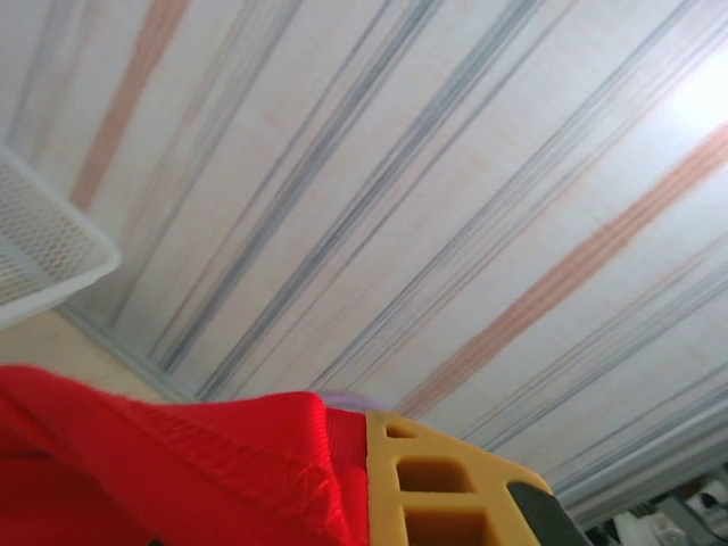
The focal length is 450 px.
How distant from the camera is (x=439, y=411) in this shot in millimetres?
591

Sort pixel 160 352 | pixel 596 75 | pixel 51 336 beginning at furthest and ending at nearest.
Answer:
pixel 160 352
pixel 51 336
pixel 596 75

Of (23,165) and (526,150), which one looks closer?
(526,150)

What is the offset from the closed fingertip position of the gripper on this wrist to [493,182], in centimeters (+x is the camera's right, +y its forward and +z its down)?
(14.1, 37.7, -12.7)

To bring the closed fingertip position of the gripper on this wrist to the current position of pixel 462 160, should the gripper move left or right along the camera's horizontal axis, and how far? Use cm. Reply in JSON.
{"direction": "right", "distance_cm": 10.8}

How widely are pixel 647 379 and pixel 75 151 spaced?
76.2 centimetres

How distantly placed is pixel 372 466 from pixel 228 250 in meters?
0.54

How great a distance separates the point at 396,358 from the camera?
1.892 feet

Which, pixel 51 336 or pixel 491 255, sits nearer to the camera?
pixel 491 255

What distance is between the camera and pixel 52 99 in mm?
553

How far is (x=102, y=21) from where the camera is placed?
502mm

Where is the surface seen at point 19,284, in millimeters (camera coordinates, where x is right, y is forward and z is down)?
(-441, 570, 19)

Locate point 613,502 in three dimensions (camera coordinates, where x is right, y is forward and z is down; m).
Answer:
(0.324, 0.559, 0.296)

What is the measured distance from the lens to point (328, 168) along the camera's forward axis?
0.51 metres

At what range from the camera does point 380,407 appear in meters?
0.61

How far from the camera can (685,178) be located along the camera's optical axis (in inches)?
16.83

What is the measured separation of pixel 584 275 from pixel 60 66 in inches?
26.10

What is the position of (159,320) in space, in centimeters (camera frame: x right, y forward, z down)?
(-29.1, 64.3, 7.3)

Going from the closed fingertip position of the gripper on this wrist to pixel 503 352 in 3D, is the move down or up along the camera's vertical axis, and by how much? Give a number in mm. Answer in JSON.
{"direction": "down", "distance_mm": 65}

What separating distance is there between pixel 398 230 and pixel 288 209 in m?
0.14

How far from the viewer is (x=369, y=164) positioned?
49.3 centimetres

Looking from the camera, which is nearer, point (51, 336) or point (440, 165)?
point (440, 165)

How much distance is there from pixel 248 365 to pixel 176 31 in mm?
431

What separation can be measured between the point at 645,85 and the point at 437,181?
0.21 meters

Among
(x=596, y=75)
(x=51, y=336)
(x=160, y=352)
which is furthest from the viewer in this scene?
(x=160, y=352)

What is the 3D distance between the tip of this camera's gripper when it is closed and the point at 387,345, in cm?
48.4

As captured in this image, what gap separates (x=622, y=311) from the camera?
488 mm
